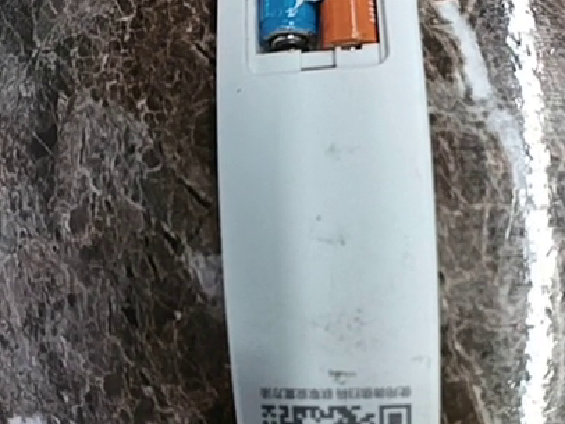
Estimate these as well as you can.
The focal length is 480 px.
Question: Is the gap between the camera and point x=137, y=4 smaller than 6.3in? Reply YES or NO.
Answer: YES

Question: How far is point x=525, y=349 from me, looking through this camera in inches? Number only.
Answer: 3.4

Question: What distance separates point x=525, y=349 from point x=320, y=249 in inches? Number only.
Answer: 2.0

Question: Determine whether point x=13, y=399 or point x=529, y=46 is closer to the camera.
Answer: point x=529, y=46

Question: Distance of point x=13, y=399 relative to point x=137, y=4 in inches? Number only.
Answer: 4.3

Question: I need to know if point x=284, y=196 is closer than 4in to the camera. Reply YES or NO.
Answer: YES

